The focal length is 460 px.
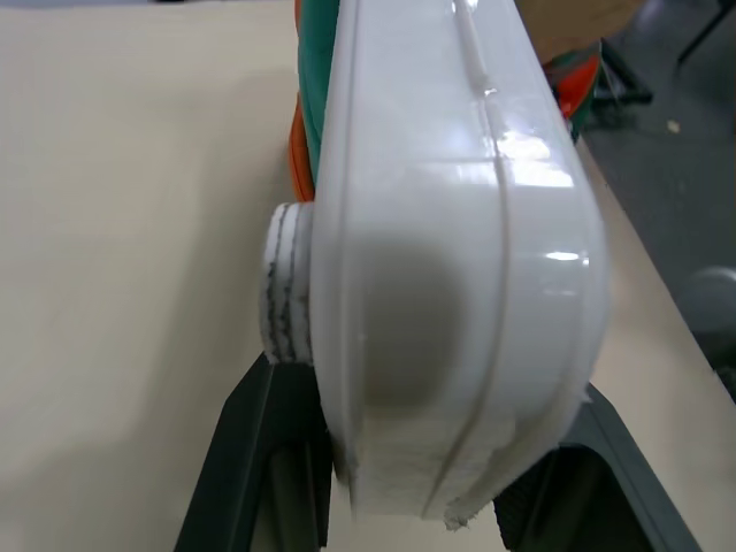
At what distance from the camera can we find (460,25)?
64 mm

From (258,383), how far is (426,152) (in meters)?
0.04

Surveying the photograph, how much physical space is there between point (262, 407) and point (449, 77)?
2.00 inches

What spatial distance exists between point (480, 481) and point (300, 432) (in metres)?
0.03

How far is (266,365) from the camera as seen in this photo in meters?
0.07

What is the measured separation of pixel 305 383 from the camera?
0.06 metres

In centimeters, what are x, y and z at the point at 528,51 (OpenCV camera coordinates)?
(2.3, -3.2, 6.4)

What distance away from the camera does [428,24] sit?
0.07 meters

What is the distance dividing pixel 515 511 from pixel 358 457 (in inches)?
0.99

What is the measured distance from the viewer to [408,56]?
0.200 ft

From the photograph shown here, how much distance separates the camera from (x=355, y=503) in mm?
70

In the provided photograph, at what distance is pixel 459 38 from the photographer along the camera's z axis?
0.06 meters

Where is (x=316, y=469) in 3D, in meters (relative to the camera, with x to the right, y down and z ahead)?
(-0.007, 0.026, 0.062)

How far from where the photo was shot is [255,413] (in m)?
0.06

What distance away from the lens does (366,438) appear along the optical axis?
0.06m

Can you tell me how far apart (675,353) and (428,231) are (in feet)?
0.84

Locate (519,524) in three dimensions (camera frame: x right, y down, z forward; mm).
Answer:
(22, 36, 65)
